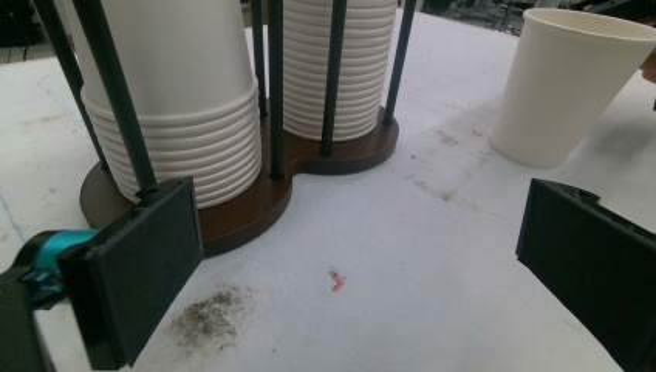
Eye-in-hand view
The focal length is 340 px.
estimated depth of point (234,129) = 15.1 centimeters.
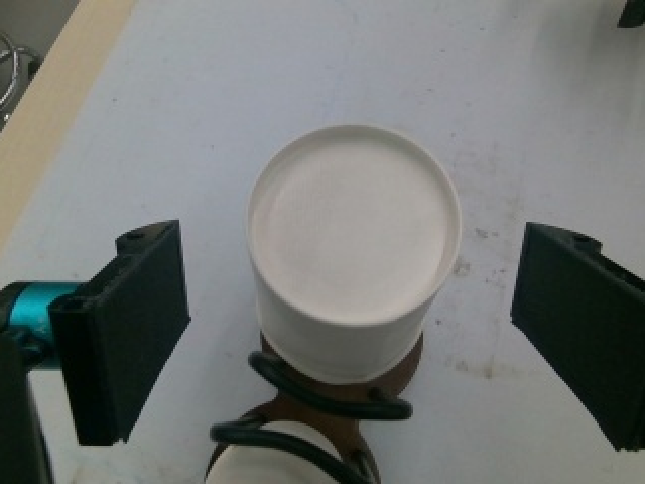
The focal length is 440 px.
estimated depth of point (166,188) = 33.7 centimeters.
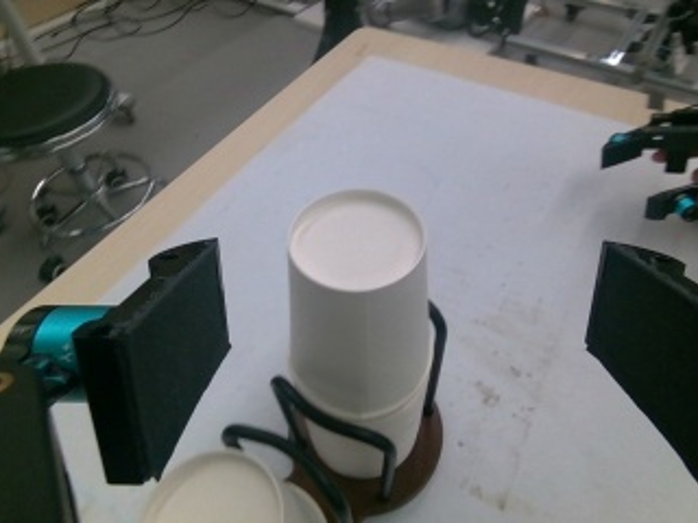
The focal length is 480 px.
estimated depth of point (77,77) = 108.8 centimeters.
